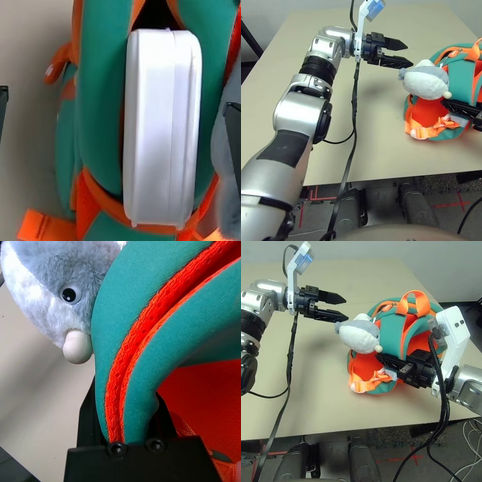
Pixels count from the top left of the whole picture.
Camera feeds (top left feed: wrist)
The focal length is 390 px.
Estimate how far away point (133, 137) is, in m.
0.160
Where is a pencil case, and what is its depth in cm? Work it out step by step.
Pixel: (160, 125)
Edge pixels: (124, 129), (198, 133)
Size in pixels = sqrt((198 - 124)^2 + (133 - 129)^2) = 74 px
True size ≈ 3.0 cm
Depth = focal length * true size / size in pixels = 390 * 3.0 / 74 = 15.8 cm
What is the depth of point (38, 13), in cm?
47.3
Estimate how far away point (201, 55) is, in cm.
16.1
